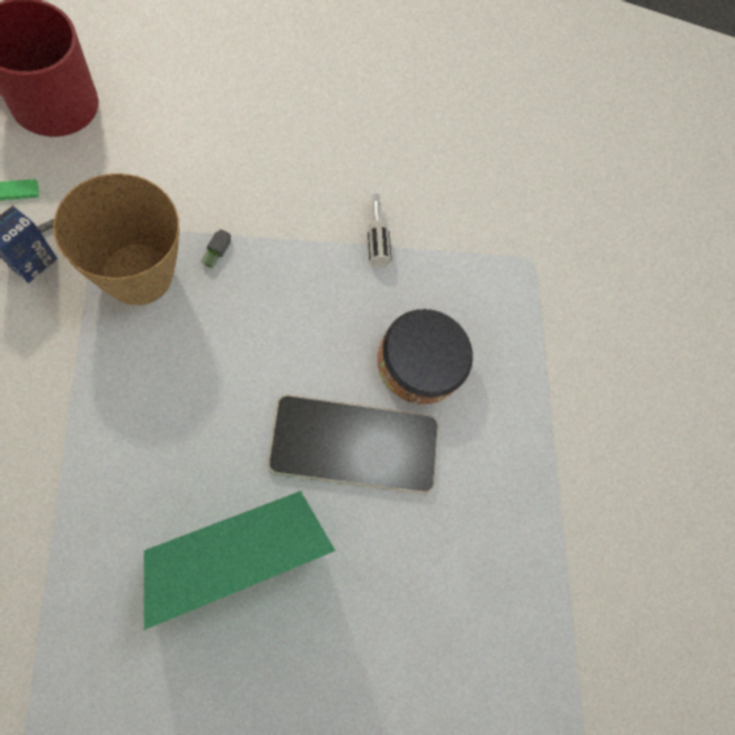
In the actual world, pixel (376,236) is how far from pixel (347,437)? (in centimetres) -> 20 cm
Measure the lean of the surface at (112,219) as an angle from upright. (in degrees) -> 11°
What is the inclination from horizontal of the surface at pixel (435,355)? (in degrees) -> 0°
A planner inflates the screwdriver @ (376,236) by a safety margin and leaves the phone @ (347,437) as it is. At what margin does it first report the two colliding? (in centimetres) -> 14 cm
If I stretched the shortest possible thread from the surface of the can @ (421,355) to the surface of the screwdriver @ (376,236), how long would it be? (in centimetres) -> 6 cm
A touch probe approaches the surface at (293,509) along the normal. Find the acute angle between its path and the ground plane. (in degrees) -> 31°
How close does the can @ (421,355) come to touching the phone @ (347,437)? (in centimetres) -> 1 cm
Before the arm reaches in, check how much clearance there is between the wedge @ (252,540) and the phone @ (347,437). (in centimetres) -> 1 cm
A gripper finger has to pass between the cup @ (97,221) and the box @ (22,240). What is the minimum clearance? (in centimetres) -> 3 cm
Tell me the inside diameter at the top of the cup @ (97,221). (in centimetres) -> 9 cm
